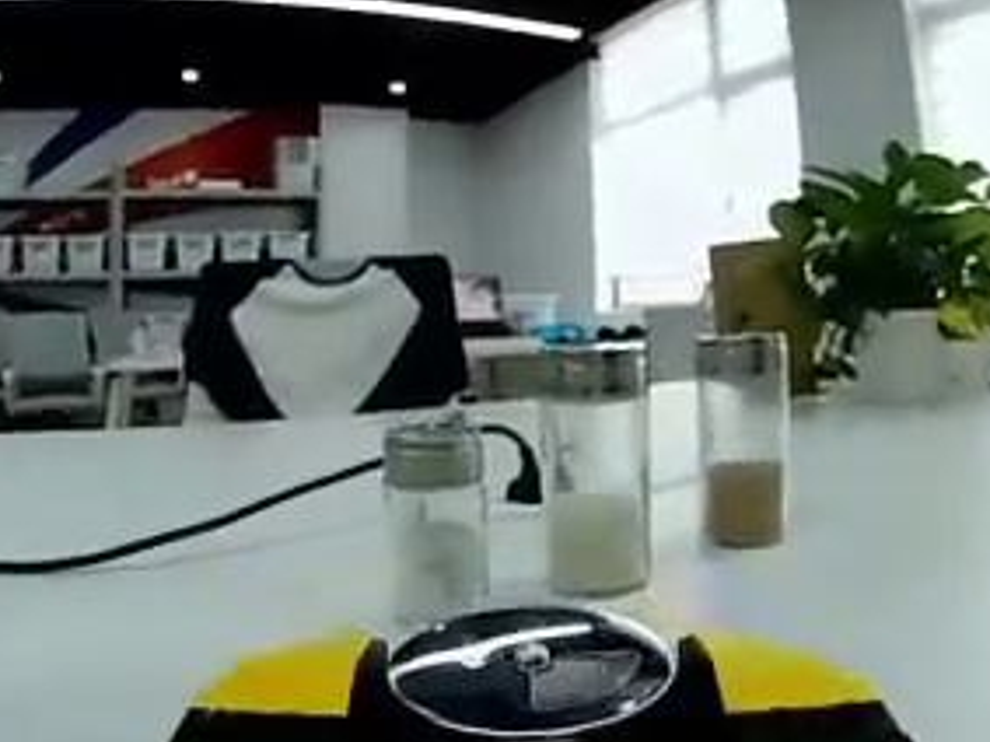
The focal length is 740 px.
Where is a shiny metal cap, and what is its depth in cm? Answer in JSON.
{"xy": [575, 369], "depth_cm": 34.2}
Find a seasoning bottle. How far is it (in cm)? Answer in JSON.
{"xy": [739, 369], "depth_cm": 40.1}
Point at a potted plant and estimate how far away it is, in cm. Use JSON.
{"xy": [904, 253], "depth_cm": 90.2}
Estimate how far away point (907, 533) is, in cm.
39.3
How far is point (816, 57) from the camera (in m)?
2.882
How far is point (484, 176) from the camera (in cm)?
570.2
